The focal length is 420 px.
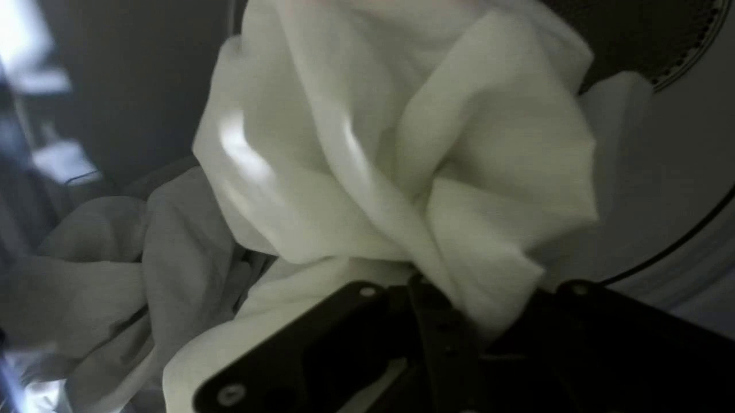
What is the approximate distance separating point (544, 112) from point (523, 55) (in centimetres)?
1.8

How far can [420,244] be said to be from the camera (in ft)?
0.409

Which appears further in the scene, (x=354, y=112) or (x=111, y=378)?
(x=111, y=378)

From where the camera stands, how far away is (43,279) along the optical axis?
0.323m

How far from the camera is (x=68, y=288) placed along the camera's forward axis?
1.057ft

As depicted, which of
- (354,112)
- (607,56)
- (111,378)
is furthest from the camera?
(607,56)

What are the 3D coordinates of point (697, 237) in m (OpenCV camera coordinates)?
(0.353, 0.031, 0.455)

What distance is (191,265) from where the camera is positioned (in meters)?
0.341

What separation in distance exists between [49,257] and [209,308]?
131mm

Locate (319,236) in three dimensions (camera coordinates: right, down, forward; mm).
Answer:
(-16, 9, 136)

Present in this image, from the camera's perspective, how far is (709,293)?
0.471m

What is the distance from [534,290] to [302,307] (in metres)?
0.069

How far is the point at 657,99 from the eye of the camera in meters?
0.452

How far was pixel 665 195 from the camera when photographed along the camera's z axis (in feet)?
1.530

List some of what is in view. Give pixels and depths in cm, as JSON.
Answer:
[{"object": "perforated round plate", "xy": [643, 35], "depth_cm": 44.3}, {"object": "white cloth", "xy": [367, 143], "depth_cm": 12.8}]

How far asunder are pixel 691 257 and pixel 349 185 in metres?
0.496

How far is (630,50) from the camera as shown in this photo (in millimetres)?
452

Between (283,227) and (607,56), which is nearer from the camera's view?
(283,227)
